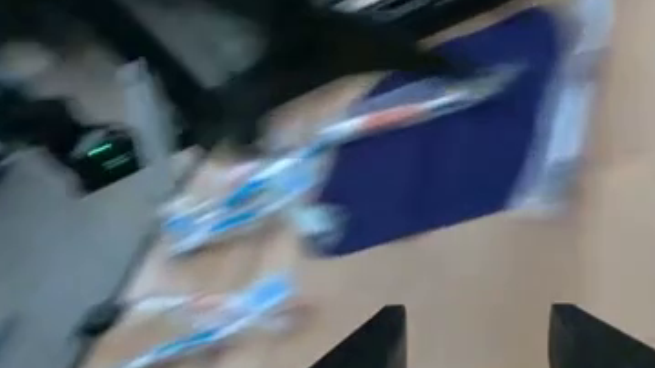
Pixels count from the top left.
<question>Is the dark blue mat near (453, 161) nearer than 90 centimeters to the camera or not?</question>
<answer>Yes</answer>
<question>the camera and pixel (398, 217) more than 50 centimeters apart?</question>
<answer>No</answer>
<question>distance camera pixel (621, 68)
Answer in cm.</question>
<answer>31.0</answer>
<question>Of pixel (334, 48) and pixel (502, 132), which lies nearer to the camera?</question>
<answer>pixel (334, 48)</answer>
